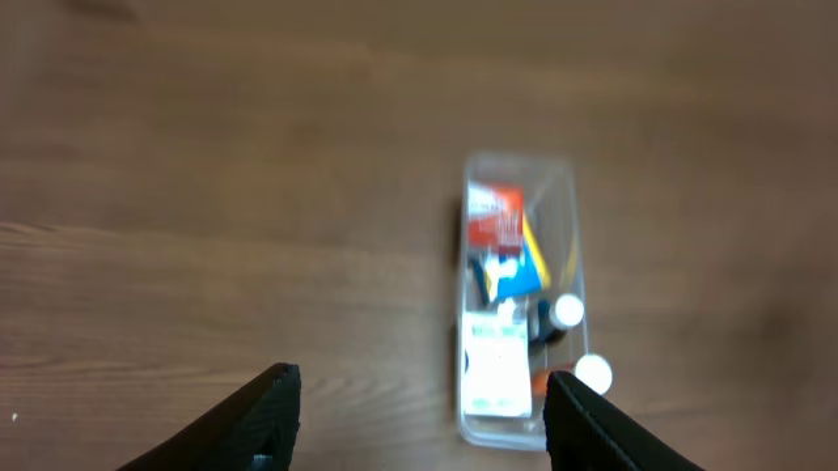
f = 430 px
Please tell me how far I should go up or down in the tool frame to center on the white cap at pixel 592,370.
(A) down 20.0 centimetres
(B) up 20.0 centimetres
(A)
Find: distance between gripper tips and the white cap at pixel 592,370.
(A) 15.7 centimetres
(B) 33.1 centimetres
(B)
